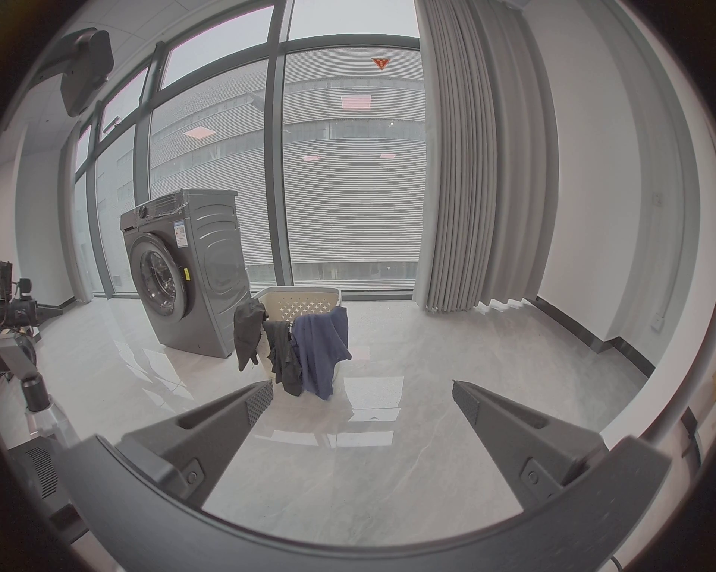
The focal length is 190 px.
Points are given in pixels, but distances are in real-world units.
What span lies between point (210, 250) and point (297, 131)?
1020 millimetres

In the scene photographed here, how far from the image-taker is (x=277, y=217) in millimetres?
1221

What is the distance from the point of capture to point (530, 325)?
107.0cm

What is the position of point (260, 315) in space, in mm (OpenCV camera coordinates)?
(-338, 102, 623)

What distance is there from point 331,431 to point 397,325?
74.9 cm

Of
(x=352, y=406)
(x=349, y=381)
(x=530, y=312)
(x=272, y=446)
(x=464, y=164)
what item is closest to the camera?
(x=272, y=446)

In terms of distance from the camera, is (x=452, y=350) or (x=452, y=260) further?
(x=452, y=260)

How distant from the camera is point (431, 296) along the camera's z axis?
1.26m

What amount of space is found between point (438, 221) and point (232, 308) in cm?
127.6

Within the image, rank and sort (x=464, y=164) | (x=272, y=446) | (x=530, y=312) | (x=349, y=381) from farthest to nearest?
(x=530, y=312) → (x=464, y=164) → (x=349, y=381) → (x=272, y=446)

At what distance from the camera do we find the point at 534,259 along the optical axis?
120.1cm

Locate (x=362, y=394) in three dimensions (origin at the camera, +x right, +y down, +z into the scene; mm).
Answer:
(16, 435, 714)

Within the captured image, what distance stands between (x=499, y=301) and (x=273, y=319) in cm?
158.6

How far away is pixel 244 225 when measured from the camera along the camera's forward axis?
4.390 ft

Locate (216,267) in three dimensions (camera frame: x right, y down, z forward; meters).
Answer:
(-0.682, -0.090, 0.807)

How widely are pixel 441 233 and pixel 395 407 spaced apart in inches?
38.25

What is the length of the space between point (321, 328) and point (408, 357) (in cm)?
51.3

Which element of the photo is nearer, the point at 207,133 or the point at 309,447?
the point at 309,447

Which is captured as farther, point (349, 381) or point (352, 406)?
point (349, 381)

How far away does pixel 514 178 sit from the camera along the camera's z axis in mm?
984

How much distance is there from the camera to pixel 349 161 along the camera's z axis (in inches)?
47.13

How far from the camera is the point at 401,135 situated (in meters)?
1.12

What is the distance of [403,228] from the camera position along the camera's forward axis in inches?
54.28
